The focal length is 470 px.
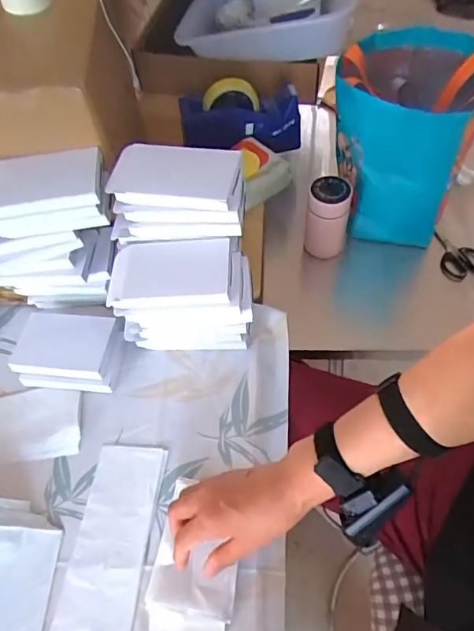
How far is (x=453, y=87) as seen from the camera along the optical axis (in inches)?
26.15

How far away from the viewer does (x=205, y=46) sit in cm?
94.0

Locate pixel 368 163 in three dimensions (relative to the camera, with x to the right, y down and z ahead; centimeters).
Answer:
(19.9, -23.1, 72.0)

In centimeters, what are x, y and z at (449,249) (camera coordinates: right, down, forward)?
(35.8, -11.0, 79.4)

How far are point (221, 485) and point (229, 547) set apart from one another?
0.182ft

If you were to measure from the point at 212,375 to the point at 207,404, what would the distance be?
0.141ft

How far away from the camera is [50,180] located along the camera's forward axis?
23.59 inches

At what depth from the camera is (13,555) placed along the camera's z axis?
505 mm

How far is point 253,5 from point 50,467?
3.096ft

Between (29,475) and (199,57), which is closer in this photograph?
(29,475)

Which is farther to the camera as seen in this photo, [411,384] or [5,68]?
[5,68]

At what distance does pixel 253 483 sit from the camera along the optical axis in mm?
437

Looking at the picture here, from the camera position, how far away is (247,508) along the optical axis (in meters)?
0.420

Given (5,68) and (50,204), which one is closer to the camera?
(50,204)

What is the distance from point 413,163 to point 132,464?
1.857 ft

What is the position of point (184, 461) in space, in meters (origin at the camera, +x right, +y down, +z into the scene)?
(-0.063, 0.176, 0.570)

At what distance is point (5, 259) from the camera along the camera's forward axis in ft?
2.158

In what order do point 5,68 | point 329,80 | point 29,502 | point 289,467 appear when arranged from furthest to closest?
point 329,80, point 5,68, point 29,502, point 289,467

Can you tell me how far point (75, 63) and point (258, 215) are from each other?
42.2cm

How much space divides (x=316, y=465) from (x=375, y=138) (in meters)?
0.488

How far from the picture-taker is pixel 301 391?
63.9 cm

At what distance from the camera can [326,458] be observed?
0.402m

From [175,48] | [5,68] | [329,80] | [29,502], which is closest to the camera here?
[29,502]
